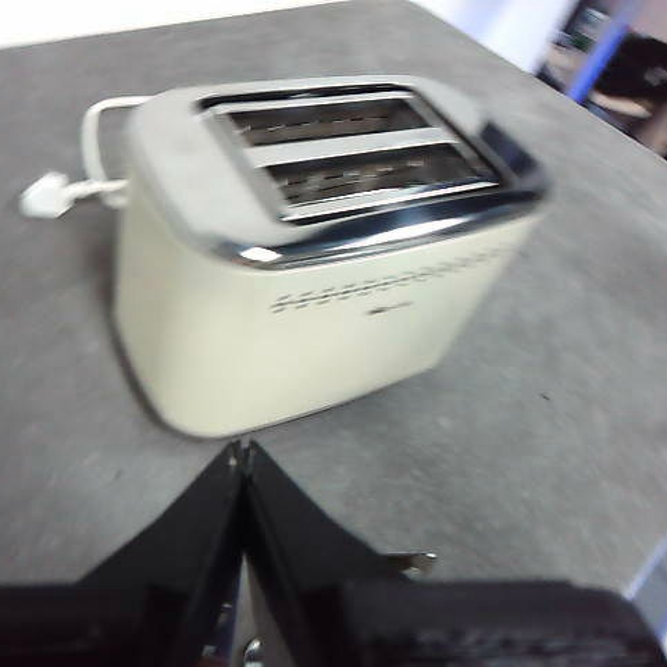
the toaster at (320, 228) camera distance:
31.0 cm.
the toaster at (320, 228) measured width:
25.9 cm.
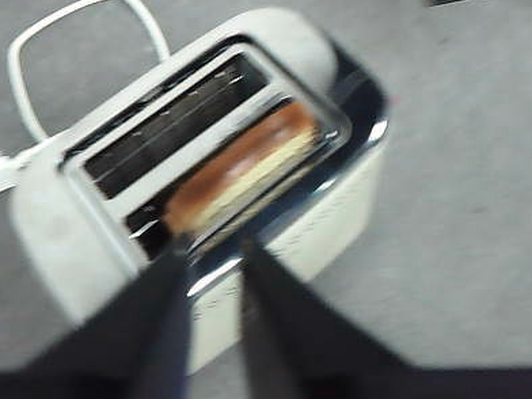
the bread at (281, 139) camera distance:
38.1 cm.
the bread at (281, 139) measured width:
3.6 cm.
